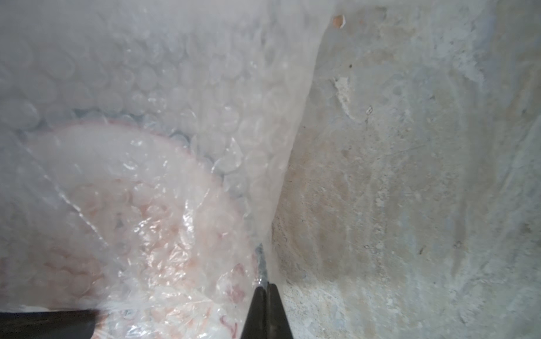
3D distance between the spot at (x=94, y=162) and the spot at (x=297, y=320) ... 14.3 centimetres
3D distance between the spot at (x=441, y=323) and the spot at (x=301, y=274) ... 9.4 centimetres
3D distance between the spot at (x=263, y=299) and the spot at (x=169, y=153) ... 8.0 centimetres
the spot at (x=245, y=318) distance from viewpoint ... 12.1 centimetres
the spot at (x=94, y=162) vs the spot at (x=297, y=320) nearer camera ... the spot at (x=94, y=162)
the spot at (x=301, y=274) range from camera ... 12.1 centimetres
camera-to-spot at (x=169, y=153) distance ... 10.3 centimetres
